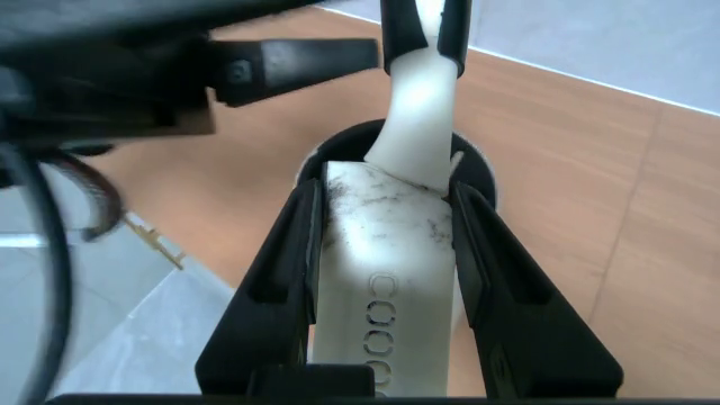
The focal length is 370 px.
[request] What's the distance from my viewpoint to point (363, 179) (millimeters)? Roughly is fine. Just the number.
[reply] 122
[request] Point (608, 300) and point (335, 308): which of them is farther from the lens?
[reply] point (608, 300)
[request] Identify whichever of point (689, 264) and point (695, 33) lies farther from the camera.
[reply] point (695, 33)
